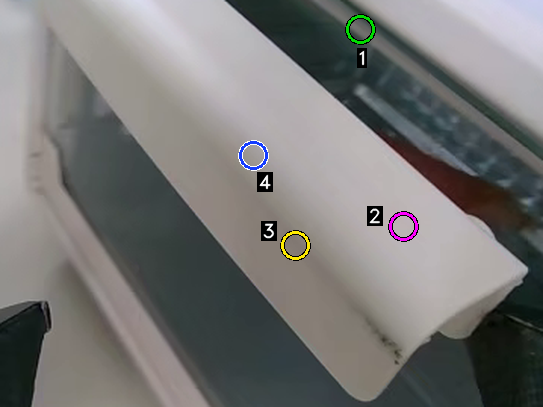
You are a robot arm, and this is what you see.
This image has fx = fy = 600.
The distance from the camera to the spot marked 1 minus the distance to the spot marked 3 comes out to 0.024 m.
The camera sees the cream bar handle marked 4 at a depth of 0.093 m.
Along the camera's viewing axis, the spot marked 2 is 0.083 m out.
